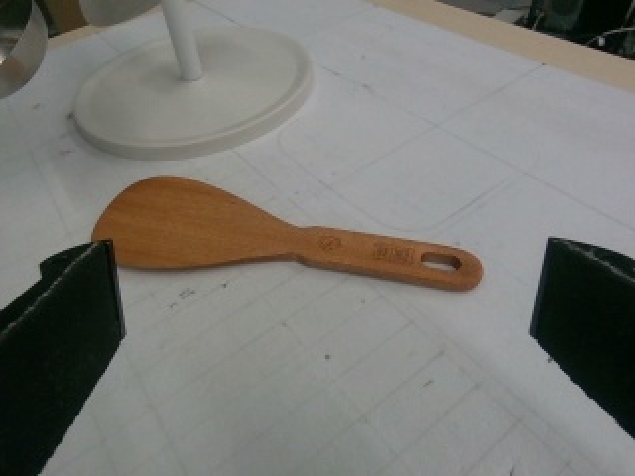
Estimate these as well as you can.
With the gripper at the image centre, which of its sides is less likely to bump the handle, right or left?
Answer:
left
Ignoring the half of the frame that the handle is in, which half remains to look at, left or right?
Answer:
left
